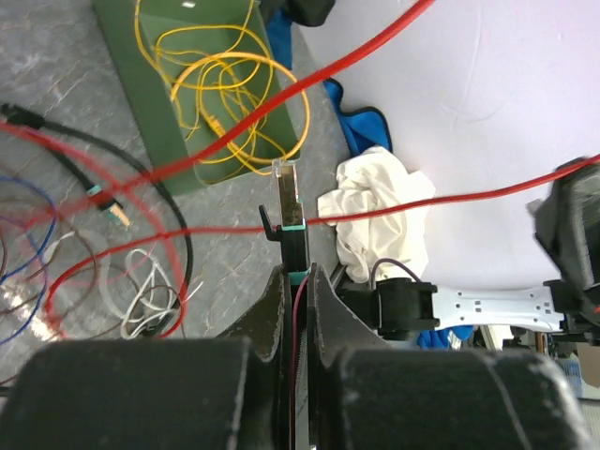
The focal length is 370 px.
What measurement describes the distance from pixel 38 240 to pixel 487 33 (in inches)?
25.96

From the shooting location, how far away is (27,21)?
294mm

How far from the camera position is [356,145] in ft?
2.398

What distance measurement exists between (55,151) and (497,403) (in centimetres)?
35.2

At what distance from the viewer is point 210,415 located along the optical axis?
0.097 feet

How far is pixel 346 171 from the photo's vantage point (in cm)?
66.9

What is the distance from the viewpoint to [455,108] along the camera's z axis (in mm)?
658

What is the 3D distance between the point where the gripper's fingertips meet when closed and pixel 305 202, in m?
0.430

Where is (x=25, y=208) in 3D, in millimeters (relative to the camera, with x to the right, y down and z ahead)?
(-208, -13, 270)

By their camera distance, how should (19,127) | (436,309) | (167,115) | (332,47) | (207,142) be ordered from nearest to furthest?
(19,127), (167,115), (207,142), (436,309), (332,47)

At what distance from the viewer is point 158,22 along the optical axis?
0.394 m

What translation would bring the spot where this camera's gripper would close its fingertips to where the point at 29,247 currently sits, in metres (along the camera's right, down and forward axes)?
(-0.202, -0.003, 0.118)

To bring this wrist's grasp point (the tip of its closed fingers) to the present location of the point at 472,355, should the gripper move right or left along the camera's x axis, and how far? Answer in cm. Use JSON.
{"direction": "right", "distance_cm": 1.7}

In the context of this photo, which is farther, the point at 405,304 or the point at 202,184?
the point at 405,304

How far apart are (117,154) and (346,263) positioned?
0.405m

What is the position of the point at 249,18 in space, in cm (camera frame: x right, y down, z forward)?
(-6.9, -26.0, 45.4)

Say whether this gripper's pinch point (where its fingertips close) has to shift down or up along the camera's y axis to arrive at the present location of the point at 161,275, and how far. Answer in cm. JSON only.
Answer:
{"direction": "down", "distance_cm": 2.9}

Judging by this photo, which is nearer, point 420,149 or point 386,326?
point 386,326

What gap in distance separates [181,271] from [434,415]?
0.373 m

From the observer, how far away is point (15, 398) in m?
0.030

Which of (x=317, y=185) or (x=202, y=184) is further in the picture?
(x=317, y=185)

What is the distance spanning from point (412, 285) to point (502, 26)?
428mm

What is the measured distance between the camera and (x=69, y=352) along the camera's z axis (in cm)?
3.3

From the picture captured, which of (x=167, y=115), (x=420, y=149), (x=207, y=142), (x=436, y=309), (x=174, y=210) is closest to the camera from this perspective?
(x=167, y=115)

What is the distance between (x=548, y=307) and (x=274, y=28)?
1.854 feet

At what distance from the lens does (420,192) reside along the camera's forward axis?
0.729 meters

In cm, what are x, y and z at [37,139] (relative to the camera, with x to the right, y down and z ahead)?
(-21.0, -6.9, 28.5)
